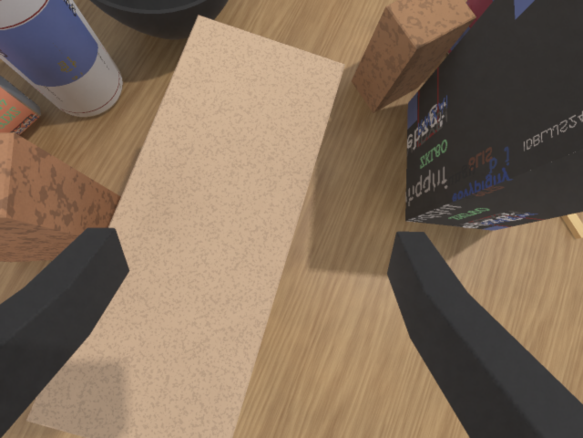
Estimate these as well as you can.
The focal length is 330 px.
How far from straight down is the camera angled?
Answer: around 12 deg
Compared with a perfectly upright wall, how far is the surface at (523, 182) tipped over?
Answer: around 0 deg
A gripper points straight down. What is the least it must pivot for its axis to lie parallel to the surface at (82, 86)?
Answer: around 0 deg
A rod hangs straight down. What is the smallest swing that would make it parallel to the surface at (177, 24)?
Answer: around 18 deg
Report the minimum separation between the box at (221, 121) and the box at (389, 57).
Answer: around 6.8 cm
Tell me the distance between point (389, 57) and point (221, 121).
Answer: around 14.4 cm
